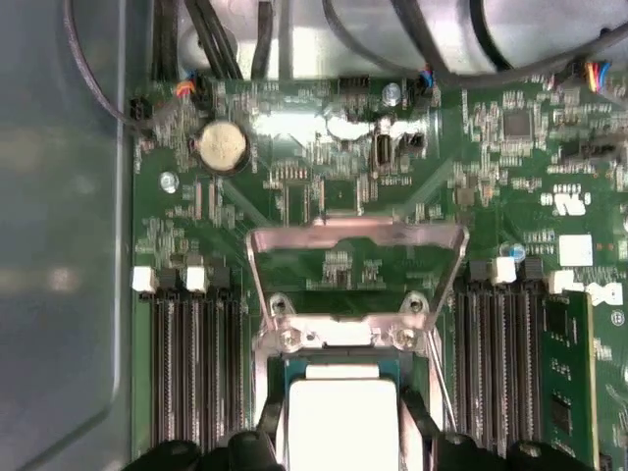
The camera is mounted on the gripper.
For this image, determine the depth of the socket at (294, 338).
6.2 inches or so.
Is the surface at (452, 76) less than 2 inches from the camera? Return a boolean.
False
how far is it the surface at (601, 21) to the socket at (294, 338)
It's about 7.8 inches.
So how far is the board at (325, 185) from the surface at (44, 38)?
~4.2 inches
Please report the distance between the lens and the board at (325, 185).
6.4 inches or so.
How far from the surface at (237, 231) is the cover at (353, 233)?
It comes to 1.9 inches.
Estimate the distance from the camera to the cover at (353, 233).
Somewhere near 6.3 inches.
